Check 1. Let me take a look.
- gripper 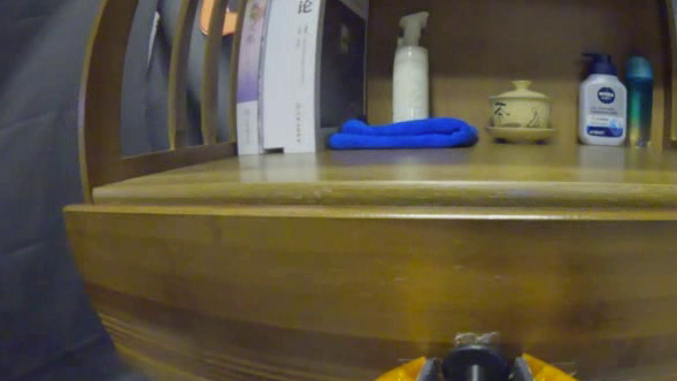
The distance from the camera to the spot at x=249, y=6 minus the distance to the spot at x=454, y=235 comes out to 25 cm.
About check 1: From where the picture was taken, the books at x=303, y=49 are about 35 cm away.
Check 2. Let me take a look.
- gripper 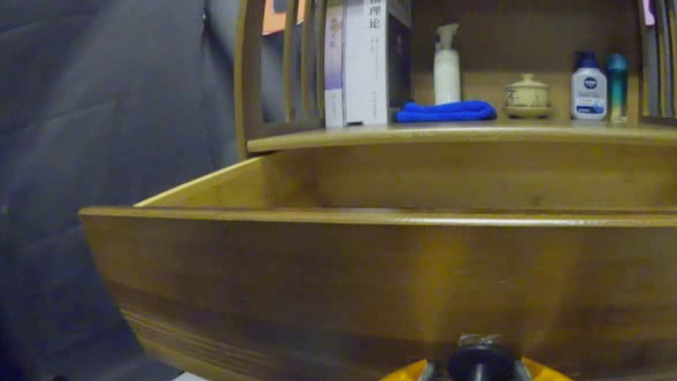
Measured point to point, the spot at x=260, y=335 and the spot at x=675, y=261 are 18 cm apart.
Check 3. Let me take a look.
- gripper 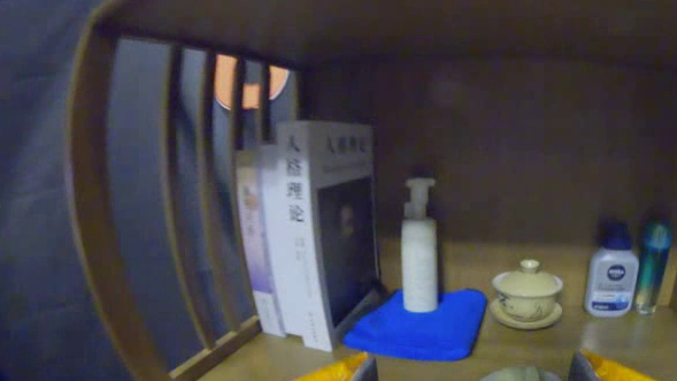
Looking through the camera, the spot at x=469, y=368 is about 31 cm away.
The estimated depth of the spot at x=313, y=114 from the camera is 53 cm.
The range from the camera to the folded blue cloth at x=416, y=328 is 38 cm.
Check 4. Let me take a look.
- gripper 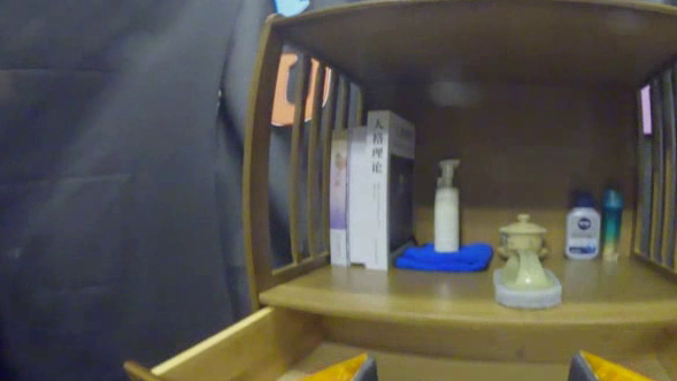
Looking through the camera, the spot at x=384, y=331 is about 48 cm away.
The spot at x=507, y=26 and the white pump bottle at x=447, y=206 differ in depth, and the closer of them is the spot at x=507, y=26.
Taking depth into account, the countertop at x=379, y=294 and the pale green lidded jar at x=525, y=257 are 18 cm apart.
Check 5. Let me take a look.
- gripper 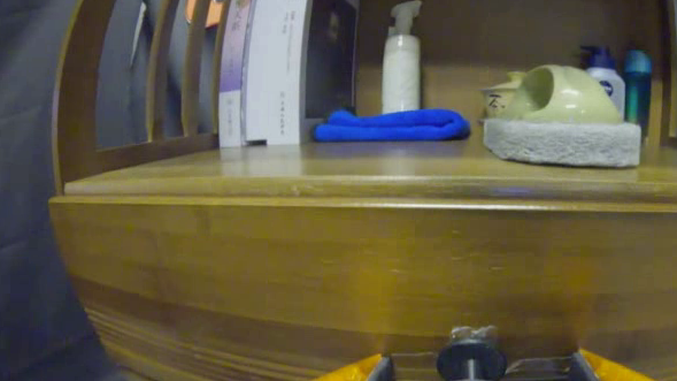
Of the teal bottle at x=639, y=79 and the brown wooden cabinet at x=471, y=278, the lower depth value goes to the brown wooden cabinet.
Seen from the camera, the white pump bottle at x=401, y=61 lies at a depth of 41 cm.
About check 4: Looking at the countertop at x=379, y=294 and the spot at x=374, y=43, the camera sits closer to the countertop at x=379, y=294.
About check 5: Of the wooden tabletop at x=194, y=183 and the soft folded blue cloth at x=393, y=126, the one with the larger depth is the soft folded blue cloth.
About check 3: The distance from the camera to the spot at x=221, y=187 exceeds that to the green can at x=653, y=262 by 78 cm.
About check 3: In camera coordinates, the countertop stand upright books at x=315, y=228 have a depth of 37 cm.
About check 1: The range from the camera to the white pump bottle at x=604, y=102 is 36 cm.
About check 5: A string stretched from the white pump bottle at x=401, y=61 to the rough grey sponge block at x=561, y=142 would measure 31 cm.
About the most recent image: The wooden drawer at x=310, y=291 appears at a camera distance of 14 cm.
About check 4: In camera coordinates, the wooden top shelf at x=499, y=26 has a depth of 40 cm.
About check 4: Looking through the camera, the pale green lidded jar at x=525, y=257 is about 37 cm away.
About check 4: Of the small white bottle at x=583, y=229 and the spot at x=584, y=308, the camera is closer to the spot at x=584, y=308.
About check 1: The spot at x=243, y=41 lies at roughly 39 cm from the camera.
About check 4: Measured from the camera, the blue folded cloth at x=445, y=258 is 54 cm away.
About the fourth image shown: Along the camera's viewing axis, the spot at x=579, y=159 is 57 cm out.
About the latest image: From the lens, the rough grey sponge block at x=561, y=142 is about 14 cm away.
